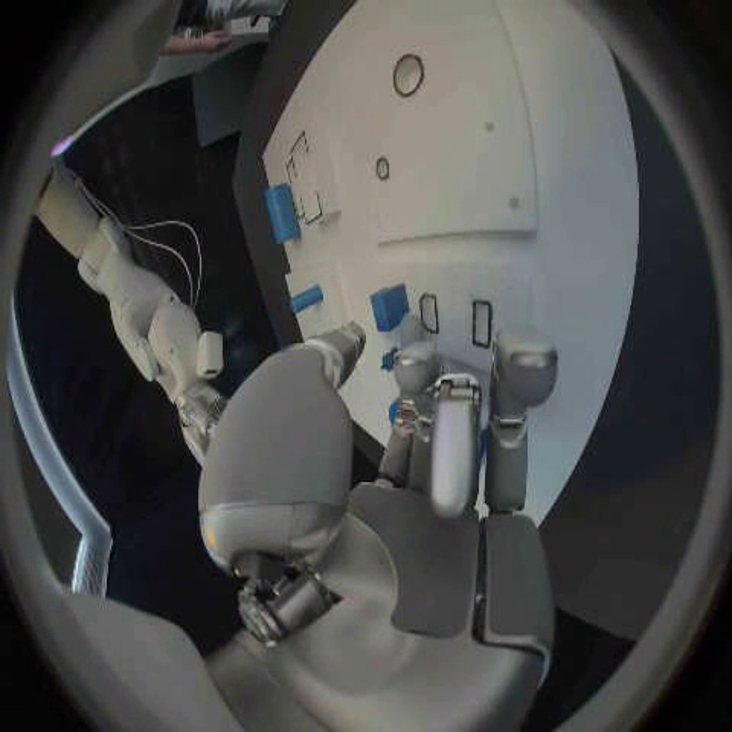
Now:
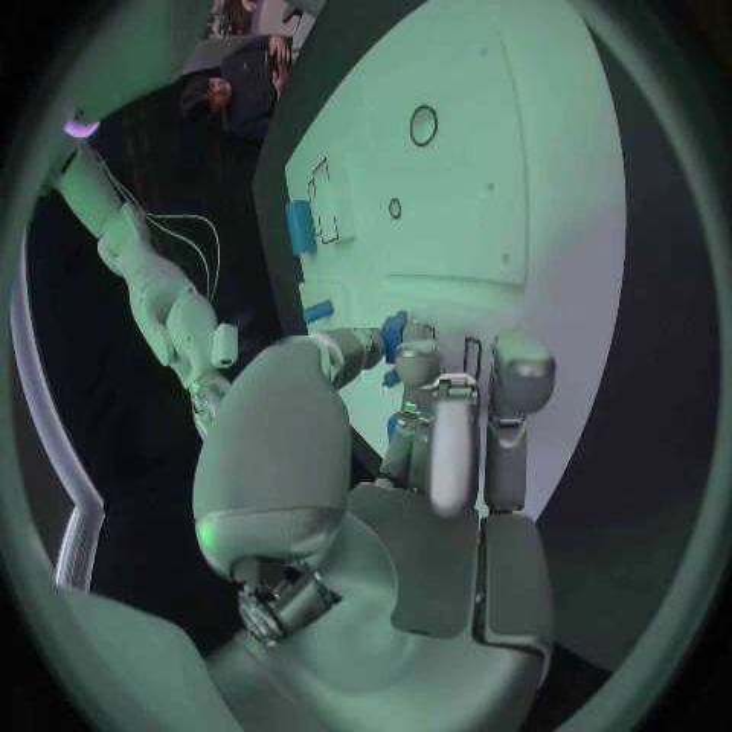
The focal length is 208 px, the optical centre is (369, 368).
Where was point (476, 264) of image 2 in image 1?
[480, 214]
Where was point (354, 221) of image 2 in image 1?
[338, 193]
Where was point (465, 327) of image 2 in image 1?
[472, 288]
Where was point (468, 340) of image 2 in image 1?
[477, 303]
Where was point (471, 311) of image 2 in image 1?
[478, 269]
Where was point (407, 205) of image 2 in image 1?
[397, 163]
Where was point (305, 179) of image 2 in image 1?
[284, 160]
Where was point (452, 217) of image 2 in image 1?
[448, 166]
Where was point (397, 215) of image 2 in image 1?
[385, 176]
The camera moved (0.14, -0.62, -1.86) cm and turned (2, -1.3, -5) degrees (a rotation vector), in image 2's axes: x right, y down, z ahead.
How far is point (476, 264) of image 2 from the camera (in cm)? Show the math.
Match in image 1: (480, 214)
Lens distortion: too large to triangulate
Depth by eye ≈ 10.4 cm
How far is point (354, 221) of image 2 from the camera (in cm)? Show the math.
Match in image 1: (338, 193)
Lens distortion: too large to triangulate
Depth by eye ≈ 18.1 cm
